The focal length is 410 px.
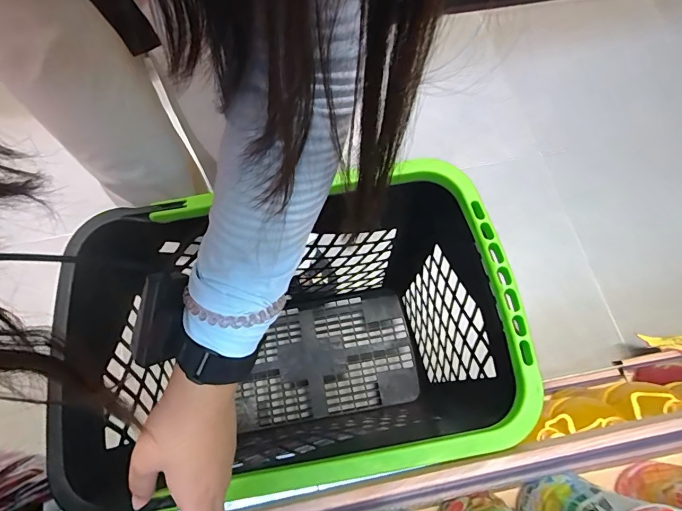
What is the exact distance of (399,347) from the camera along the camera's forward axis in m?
0.948

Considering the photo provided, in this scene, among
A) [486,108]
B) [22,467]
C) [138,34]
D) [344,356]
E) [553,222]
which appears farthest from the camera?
[486,108]

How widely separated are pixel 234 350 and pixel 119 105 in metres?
0.420

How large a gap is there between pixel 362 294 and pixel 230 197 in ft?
2.507

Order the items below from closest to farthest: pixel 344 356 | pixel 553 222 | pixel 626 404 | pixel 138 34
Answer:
pixel 138 34 → pixel 626 404 → pixel 344 356 → pixel 553 222

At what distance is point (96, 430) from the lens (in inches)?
20.38

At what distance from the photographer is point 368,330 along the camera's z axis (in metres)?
0.969

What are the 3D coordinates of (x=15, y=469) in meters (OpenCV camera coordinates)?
(-0.420, 0.276, 0.518)

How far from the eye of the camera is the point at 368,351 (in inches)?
36.95

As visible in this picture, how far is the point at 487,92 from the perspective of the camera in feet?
4.974

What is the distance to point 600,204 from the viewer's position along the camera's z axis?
1502 millimetres

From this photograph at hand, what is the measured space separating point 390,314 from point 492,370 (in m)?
0.422

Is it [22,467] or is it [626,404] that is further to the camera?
[626,404]

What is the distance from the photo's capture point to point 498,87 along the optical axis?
1497mm

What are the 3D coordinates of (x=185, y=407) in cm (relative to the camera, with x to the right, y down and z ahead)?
(-10.8, 10.6, 27.9)

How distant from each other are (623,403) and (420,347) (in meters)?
0.366

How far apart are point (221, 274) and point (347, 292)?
71.9 centimetres

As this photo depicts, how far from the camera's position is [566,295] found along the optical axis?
44.75 inches

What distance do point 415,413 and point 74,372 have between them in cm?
63.9

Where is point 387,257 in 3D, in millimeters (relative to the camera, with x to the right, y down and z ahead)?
(95, 4, 835)

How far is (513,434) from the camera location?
1.511 ft

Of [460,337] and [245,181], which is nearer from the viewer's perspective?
[245,181]

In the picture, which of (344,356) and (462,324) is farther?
(344,356)
